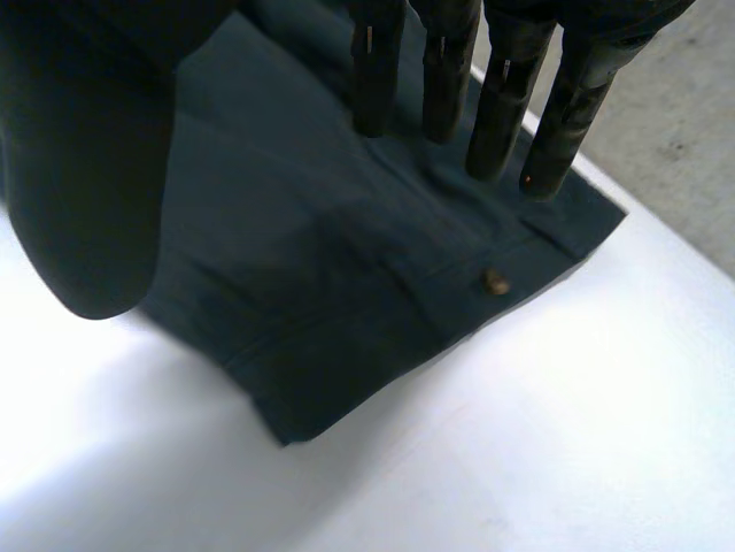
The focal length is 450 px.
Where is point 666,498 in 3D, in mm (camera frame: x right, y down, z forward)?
(160, 120, 237)

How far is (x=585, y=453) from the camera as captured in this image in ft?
0.76

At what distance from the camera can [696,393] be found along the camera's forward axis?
1.053 ft

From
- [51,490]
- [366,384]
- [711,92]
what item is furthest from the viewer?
[711,92]

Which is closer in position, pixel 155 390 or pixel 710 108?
pixel 155 390

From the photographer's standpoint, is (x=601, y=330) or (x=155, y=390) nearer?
(x=155, y=390)

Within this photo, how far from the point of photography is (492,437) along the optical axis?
21.3 cm

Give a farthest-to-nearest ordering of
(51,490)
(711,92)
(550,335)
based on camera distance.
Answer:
(711,92) > (550,335) > (51,490)

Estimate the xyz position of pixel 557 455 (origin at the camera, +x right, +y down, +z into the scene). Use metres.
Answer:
(0.096, 0.091, 0.223)

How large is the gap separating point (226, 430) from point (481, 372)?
0.14 meters

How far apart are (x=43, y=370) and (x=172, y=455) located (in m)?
0.05

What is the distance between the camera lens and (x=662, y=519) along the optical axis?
8.90 inches

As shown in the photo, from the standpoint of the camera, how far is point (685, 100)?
0.55 m

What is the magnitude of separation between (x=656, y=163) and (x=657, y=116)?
0.06 meters

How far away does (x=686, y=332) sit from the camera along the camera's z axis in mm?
383

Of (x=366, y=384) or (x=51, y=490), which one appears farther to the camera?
(x=366, y=384)

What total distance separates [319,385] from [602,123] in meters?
0.59

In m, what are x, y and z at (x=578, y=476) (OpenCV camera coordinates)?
(0.105, 0.100, 0.220)

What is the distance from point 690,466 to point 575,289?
5.26 inches

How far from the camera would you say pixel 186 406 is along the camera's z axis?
0.16 meters

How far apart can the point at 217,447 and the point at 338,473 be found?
4.5cm

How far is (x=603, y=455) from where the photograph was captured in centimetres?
23.7

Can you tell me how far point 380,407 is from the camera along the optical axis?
197 mm
